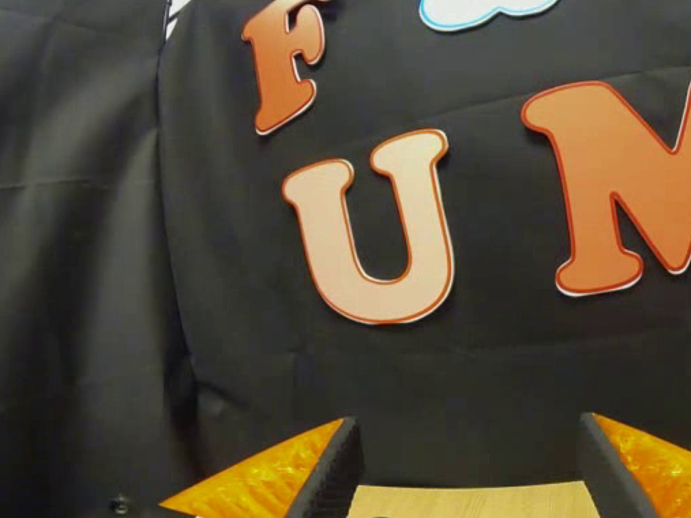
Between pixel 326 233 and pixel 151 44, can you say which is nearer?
pixel 326 233

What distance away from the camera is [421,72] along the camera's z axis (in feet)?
2.009

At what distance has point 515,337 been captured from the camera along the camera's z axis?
593mm

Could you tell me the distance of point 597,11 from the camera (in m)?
0.452

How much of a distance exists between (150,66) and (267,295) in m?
0.776

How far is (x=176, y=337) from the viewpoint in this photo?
1.002 meters

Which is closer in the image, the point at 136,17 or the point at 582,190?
the point at 582,190

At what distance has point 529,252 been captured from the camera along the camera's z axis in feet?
1.846

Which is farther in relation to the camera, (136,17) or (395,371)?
(136,17)

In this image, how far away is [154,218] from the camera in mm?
998

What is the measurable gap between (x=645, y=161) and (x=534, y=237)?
0.645 feet

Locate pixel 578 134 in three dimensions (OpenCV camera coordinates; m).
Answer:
(0.303, -0.192, 0.497)

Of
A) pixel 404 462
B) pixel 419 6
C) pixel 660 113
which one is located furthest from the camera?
pixel 404 462

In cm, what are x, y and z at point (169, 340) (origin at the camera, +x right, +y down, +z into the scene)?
(-43.8, 21.9, 98.7)

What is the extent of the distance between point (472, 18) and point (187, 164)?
27.33 inches

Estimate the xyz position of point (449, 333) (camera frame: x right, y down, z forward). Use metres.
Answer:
(0.156, 0.131, 0.648)

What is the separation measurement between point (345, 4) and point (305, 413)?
895mm

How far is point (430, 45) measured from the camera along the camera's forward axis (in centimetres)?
59.8

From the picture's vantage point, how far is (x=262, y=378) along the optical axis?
35.16 inches

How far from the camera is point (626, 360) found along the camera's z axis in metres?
0.515

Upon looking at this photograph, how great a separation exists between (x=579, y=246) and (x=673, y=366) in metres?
0.253

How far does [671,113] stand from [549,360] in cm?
44.1

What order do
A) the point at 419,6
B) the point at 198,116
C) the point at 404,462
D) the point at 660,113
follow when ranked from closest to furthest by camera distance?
the point at 660,113, the point at 419,6, the point at 404,462, the point at 198,116
